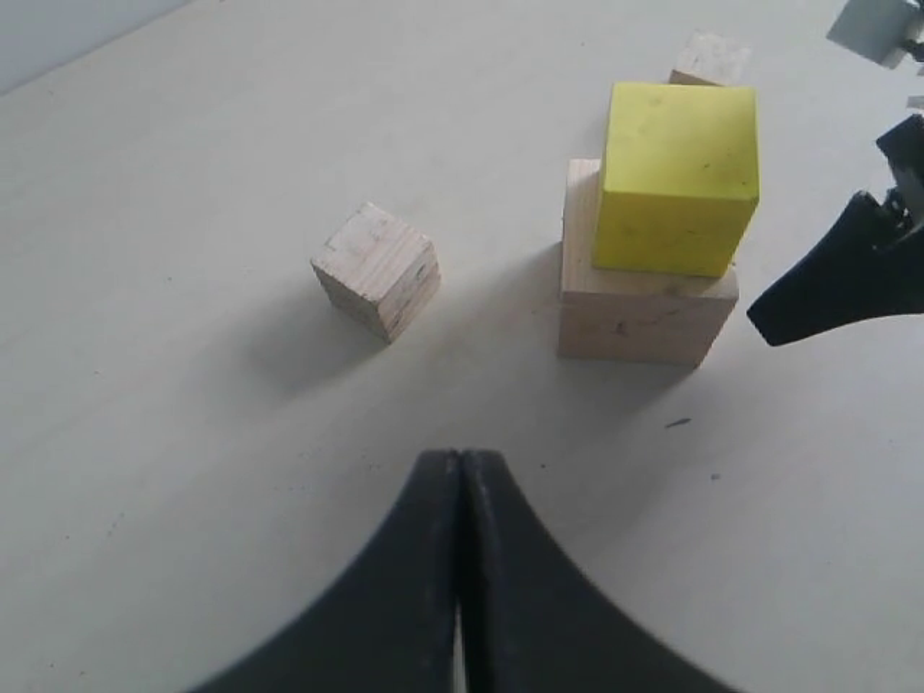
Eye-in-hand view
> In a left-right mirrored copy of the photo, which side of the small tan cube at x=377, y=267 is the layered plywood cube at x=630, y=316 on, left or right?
Left.
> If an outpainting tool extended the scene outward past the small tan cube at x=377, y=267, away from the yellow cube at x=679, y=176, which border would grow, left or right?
Left.
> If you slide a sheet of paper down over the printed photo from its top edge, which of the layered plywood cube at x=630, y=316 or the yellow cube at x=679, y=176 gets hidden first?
The yellow cube.
